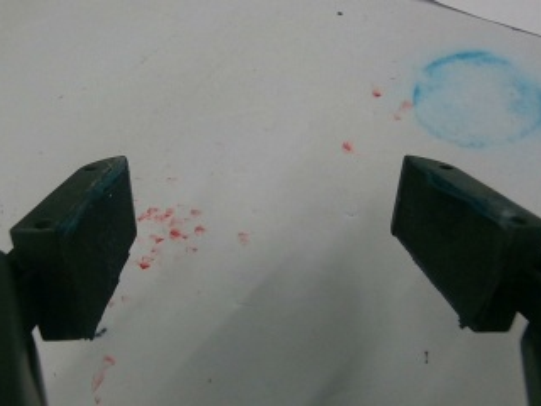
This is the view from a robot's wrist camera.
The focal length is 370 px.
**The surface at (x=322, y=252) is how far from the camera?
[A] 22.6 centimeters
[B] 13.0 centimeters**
B

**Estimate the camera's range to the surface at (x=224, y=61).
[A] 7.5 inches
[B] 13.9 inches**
A

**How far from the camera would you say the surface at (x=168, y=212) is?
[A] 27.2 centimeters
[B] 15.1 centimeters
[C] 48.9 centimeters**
B

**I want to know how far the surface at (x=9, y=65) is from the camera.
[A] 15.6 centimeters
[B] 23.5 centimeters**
B

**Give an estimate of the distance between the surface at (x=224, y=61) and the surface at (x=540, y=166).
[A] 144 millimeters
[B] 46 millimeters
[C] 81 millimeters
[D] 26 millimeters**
A

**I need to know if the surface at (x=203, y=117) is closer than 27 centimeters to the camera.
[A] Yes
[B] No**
A

